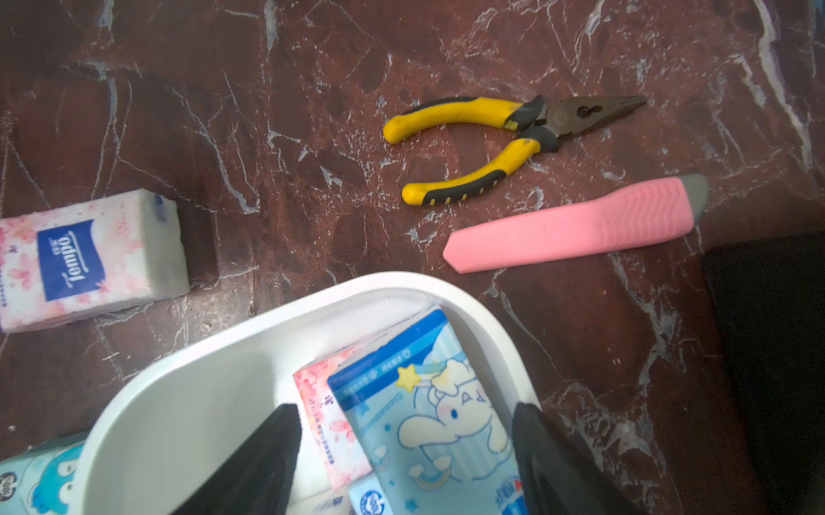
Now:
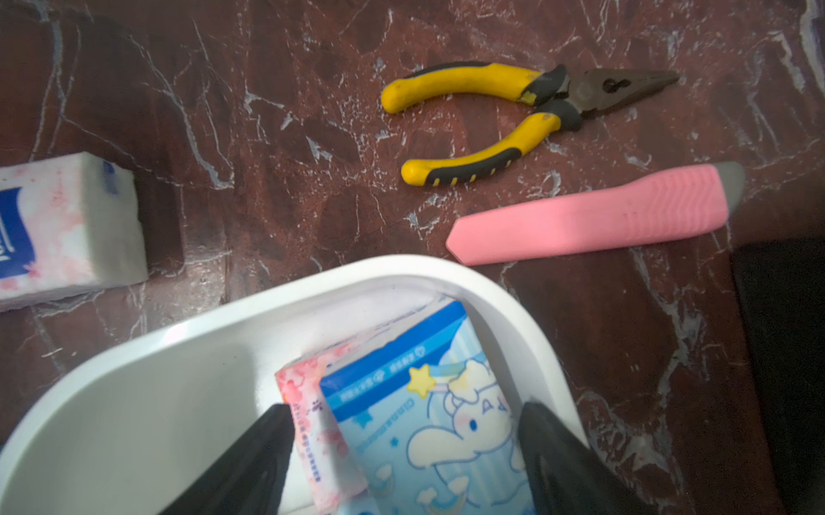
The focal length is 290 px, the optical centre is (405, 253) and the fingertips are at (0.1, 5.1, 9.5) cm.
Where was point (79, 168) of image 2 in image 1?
[138, 202]
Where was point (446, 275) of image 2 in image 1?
[429, 288]
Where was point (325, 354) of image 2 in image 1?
[334, 356]
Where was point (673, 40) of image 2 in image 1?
[642, 67]
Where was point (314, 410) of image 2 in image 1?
[326, 404]
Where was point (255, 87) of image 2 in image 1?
[275, 126]
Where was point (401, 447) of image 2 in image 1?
[393, 431]
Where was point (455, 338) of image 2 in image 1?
[436, 342]
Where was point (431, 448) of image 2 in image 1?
[418, 432]
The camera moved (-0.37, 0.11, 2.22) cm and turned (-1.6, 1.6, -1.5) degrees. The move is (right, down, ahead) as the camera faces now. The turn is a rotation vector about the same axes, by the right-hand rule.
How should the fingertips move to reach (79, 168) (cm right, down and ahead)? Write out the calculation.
Match in image 1: (138, 202)
Lens distortion: small
With the camera's turn undone = (138, 202) rotated by (1.6, -1.6, 1.5) degrees = (123, 185)
Shift in x = 123 - 79 = 44 px
Pixels from centre = 123 - 405 = -282 px
Depth = (focal length · move right - pixels from centre · move ahead) / shift = (290 · (-0.37) - (-282) · 2.22) / 44 = (-107.3 - (-626.04)) / 44 = 518.74 / 44 = 11.8 cm
Right of the camera ≈ -13.3 cm
Down from the camera ≈ -3.2 cm
Offset = (right, down, depth) - fingertips = (-13.3, -3.2, 11.8) - (0.1, 5.1, 9.5) = (-13.4, -8.3, 2.3) cm
Between the fingers? no
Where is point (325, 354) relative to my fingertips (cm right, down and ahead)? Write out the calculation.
Match in image 1: (334, 356)
Lens distortion: small
With the camera's turn undone = (334, 356) rotated by (1.6, -1.6, 1.5) degrees = (323, 346)
Shift in y = 346 - 354 = -8 px, too small to triangulate
Depth by eye ≈ 11.3 cm
Right of the camera ≈ -3.1 cm
Down from the camera ≈ 3.7 cm
Offset = (right, down, depth) - fingertips = (-3.1, 3.7, 11.3) - (0.1, 5.1, 9.5) = (-3.2, -1.4, 1.8) cm
Between the fingers? no
